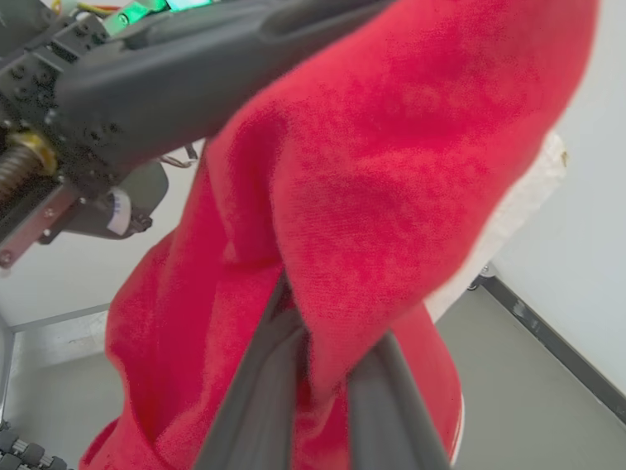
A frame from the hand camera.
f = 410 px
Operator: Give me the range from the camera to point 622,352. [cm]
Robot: 72.0 centimeters
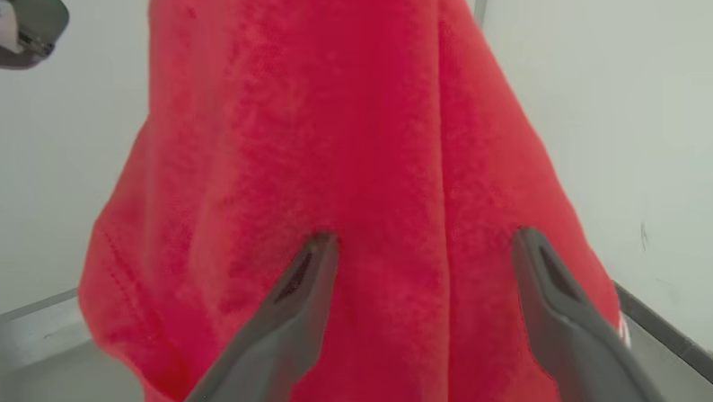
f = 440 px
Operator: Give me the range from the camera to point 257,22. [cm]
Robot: 11.8 centimeters
